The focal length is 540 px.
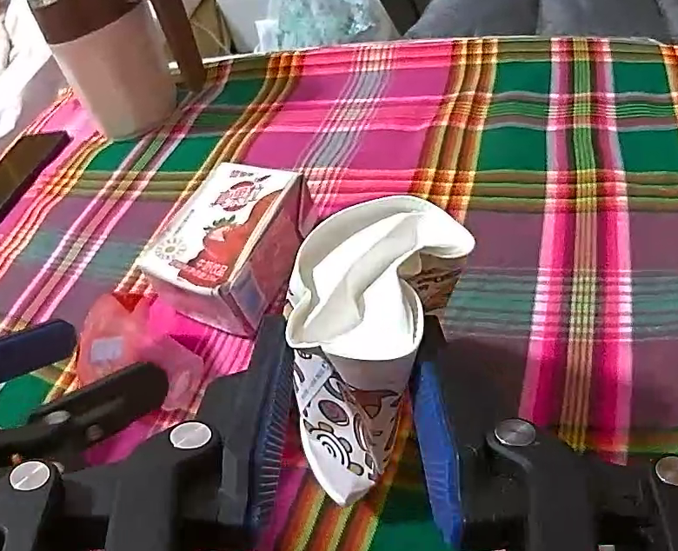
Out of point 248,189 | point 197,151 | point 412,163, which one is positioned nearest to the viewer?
point 248,189

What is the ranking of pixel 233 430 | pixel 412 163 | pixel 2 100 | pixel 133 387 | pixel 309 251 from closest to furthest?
pixel 233 430 < pixel 309 251 < pixel 133 387 < pixel 412 163 < pixel 2 100

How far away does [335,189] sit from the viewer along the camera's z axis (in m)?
0.278

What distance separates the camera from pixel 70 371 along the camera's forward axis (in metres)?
0.242

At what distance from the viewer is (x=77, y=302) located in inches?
10.79

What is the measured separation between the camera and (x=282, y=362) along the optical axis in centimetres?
10.5

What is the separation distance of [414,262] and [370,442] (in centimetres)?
4.8

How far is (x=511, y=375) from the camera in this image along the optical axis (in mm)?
185

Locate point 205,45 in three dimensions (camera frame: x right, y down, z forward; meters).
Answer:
(-0.265, -0.444, 0.956)

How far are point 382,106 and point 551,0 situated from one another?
29.2 cm

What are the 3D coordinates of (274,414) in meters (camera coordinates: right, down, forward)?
(-0.012, 0.025, 0.094)

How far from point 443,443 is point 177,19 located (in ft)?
1.098

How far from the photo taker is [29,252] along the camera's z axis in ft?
1.049

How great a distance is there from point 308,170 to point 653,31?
1.174 ft

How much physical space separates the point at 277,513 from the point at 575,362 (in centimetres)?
11.8

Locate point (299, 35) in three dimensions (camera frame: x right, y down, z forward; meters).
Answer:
(-0.066, -0.392, 0.813)

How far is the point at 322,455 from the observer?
0.477 feet

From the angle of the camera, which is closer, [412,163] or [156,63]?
[412,163]

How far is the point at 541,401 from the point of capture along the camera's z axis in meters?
0.175

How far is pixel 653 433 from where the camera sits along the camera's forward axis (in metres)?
0.152

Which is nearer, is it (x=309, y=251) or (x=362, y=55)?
(x=309, y=251)

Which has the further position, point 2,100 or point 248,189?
point 2,100

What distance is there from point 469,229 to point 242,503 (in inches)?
7.39
